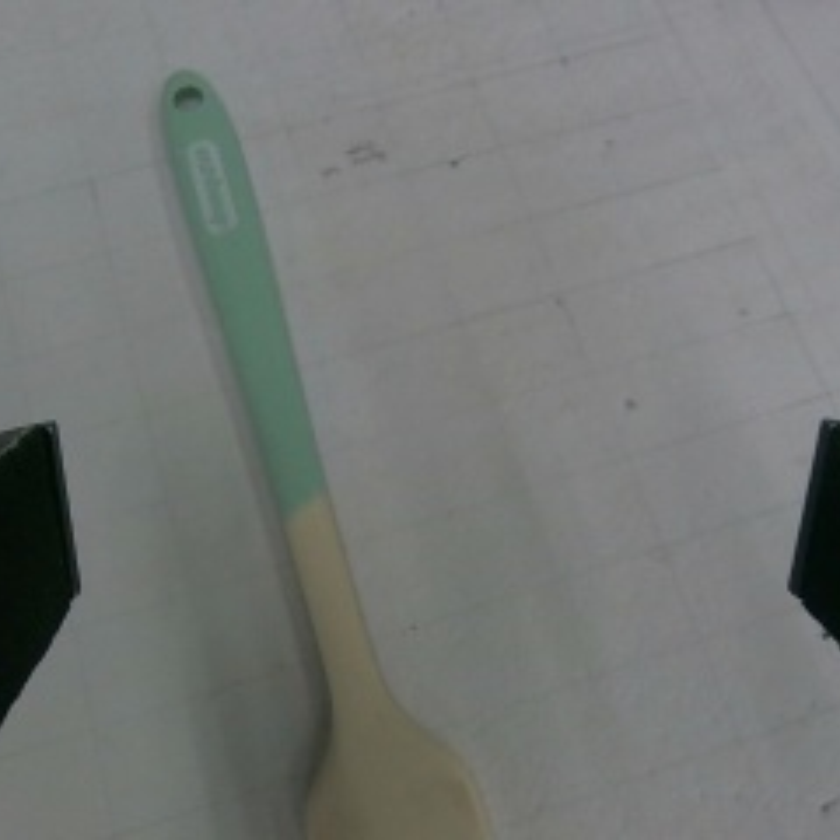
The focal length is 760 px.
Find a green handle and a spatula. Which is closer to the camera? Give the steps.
Green handle: pixel (211, 183), depth ≈ 17.7 cm
Spatula: pixel (393, 792), depth ≈ 14.2 cm
Depths: 14.2 < 17.7
Answer: spatula
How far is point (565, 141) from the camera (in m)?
0.181
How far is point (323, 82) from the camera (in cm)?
18.4
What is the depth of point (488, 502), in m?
0.158
